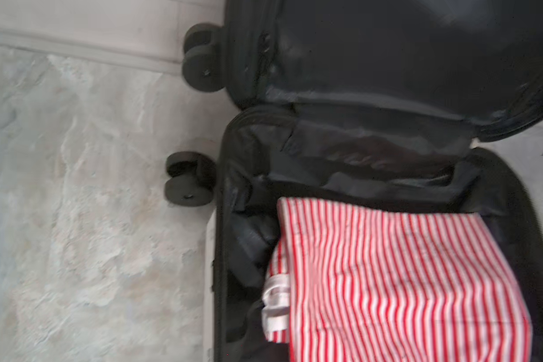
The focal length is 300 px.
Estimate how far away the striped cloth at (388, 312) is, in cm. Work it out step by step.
Actual span ≈ 24.4 cm
Edge pixels: (289, 306), (530, 322)
Apparent span = √((530 - 289)² + (322 - 306)²) = 242 px
Depth = focal length × actual span / apparent span = 300 × 24.4 / 242 = 30.2 cm
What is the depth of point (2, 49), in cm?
39.2
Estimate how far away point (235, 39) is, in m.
0.269
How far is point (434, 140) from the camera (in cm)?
34.5
